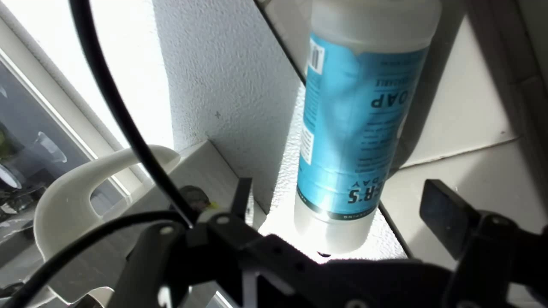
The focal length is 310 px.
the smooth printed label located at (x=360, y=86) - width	5.5 centimeters.
